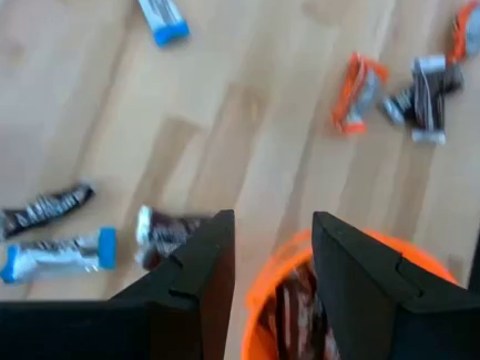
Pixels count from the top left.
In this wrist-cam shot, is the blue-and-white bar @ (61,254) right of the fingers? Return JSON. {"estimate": false}
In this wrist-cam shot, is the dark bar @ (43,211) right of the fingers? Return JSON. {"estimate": false}
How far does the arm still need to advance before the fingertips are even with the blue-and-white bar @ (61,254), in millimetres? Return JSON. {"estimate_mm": 144}
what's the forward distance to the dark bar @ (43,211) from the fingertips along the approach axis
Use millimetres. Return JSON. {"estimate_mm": 161}
